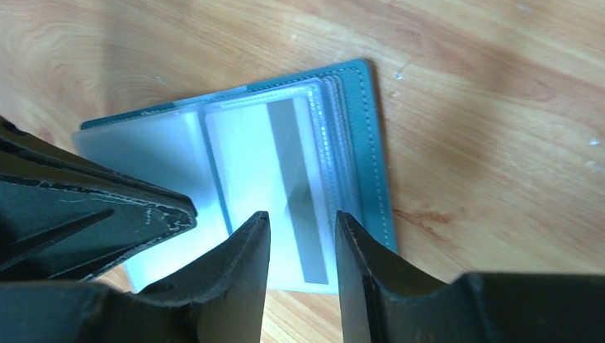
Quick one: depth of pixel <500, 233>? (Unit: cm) About 13.7 cm.
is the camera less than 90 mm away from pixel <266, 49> No.
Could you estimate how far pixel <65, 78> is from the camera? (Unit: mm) About 227 mm.
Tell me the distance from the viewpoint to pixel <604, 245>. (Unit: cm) About 12.3 cm.
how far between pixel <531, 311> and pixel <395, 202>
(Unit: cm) About 12.3 cm.
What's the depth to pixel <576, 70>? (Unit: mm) About 114 mm.
